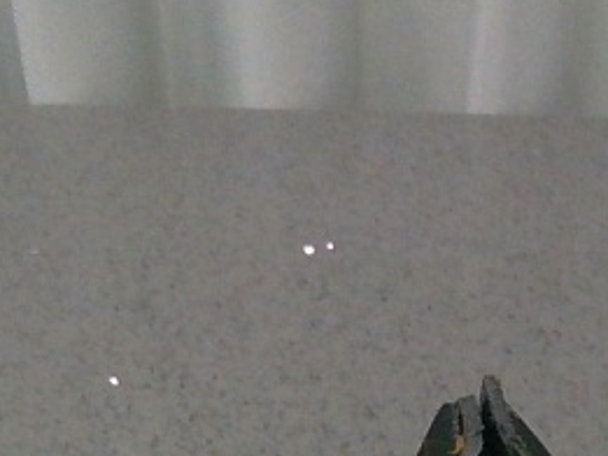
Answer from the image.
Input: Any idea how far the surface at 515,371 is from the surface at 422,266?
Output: around 9.8 cm
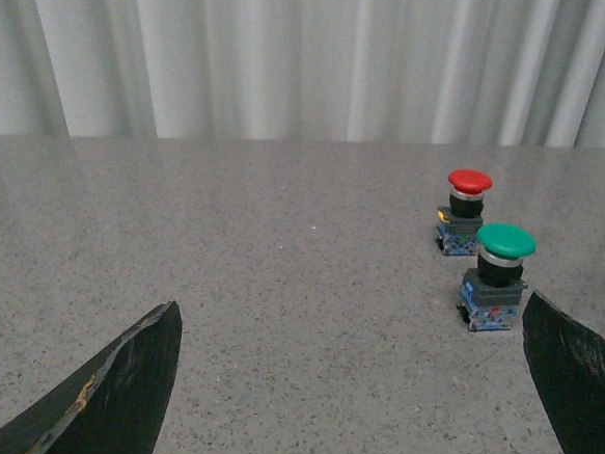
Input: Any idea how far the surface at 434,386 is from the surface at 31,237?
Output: around 39.9 cm
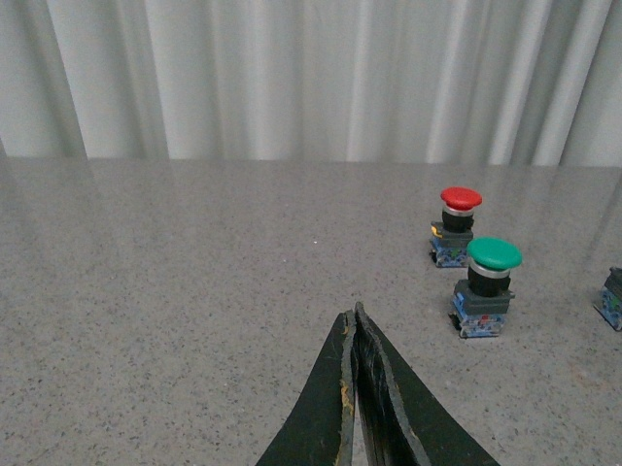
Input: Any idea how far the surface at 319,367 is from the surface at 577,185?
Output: around 69.7 cm
